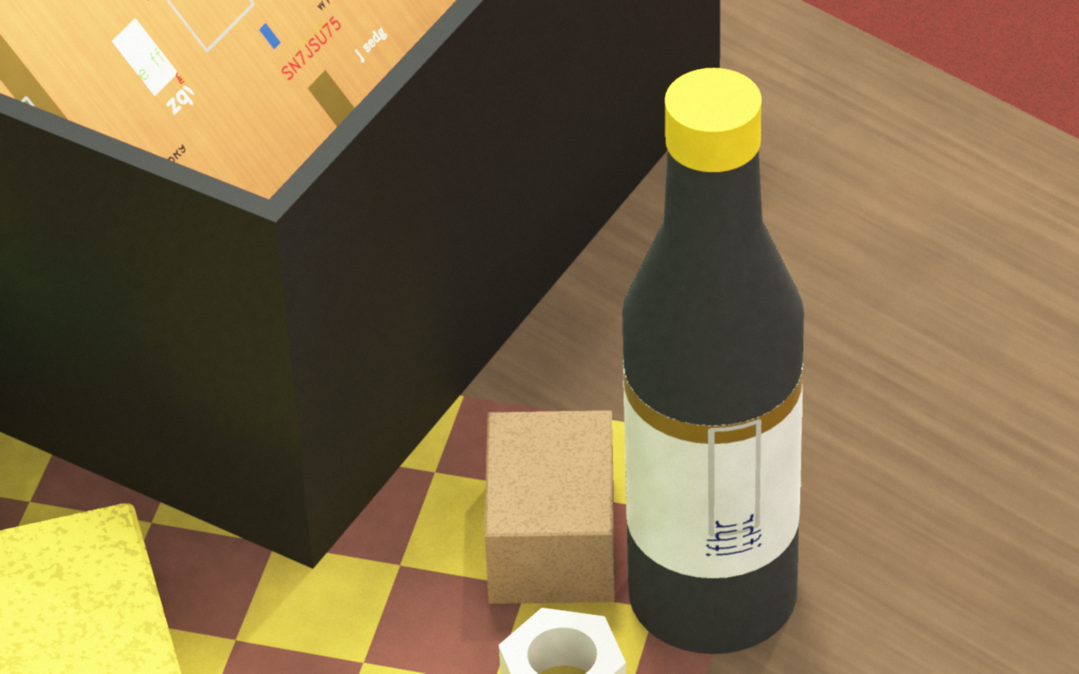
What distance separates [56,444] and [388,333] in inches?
5.56

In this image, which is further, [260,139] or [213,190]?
[260,139]

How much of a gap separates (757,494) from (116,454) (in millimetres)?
252

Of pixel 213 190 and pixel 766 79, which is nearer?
pixel 213 190

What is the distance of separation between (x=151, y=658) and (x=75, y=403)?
0.13 m

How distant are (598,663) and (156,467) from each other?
7.36 inches

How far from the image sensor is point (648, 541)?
1.33 m

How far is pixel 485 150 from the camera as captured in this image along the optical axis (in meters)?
1.39

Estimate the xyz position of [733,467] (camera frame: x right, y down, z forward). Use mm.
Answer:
(65, 43, 1286)

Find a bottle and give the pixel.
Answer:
[712, 388]

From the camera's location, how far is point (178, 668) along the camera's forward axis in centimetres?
131.0

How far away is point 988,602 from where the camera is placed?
136.5cm

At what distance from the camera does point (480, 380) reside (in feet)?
4.76

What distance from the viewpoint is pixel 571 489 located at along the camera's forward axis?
135.9 centimetres

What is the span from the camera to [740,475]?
1.29 meters

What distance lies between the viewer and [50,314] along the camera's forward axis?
1372mm

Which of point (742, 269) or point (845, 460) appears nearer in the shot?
point (742, 269)

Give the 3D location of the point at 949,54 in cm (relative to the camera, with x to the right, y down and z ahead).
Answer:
(27.4, -18.9, 257.9)
